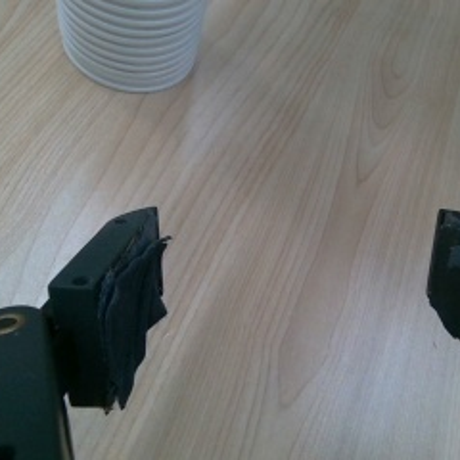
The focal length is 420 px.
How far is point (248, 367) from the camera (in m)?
0.178
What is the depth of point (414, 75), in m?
0.288
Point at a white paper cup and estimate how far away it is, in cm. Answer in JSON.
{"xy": [131, 39], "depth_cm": 19.1}
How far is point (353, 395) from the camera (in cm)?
18.4
